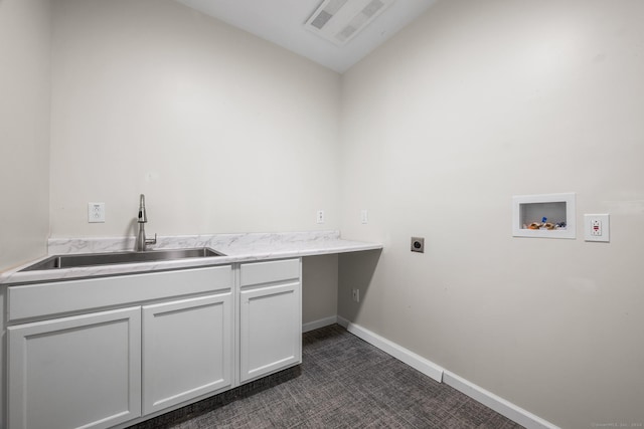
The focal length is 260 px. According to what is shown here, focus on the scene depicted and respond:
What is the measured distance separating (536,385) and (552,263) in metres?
0.63

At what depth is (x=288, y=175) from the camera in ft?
7.57

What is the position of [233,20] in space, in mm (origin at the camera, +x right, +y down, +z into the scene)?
(-674, -1487, 1968)

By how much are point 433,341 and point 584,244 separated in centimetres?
103

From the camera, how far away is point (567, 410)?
1.20 meters

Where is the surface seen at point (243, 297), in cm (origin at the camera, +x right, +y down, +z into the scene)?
(-45, 48, 148)

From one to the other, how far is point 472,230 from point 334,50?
6.15 feet

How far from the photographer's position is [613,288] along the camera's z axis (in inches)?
42.8

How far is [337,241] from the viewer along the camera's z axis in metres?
2.37

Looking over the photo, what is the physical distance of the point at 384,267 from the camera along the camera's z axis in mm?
2105

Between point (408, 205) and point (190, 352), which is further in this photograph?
point (408, 205)

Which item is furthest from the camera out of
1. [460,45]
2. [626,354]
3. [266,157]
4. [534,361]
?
[266,157]

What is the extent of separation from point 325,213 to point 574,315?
1.82 metres

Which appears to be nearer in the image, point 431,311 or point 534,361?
point 534,361

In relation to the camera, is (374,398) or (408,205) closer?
(374,398)

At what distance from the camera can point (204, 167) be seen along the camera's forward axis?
1.90 m

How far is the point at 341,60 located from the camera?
94.7 inches

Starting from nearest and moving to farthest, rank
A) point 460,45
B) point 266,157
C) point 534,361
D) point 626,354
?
point 626,354 < point 534,361 < point 460,45 < point 266,157

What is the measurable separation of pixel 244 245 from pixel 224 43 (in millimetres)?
1579

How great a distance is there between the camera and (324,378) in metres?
1.70

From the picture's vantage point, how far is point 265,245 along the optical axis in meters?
2.06

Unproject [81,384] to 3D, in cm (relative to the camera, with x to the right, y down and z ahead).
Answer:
(-104, 73, 110)

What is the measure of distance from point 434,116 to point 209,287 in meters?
1.79
